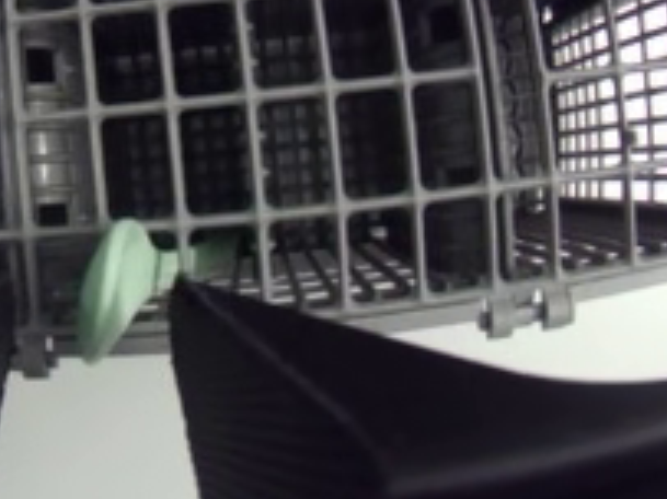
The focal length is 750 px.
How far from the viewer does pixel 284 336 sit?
8.0 cm

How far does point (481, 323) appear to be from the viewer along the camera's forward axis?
142 millimetres

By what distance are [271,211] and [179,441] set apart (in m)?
0.152

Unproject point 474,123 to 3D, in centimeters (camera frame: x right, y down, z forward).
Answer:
(2.8, -2.3, 14.1)

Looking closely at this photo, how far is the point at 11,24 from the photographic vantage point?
0.125m

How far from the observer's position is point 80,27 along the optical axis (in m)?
0.127

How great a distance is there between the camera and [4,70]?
12.7 cm

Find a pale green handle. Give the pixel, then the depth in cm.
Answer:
(126, 287), 11.1 cm

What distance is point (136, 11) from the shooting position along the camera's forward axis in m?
0.130

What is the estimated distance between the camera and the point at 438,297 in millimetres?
140

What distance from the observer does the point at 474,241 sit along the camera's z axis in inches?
5.72

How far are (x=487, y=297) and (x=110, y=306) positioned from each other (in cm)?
7.0

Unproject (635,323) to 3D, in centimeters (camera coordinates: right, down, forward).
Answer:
(11.9, 3.3, 27.5)
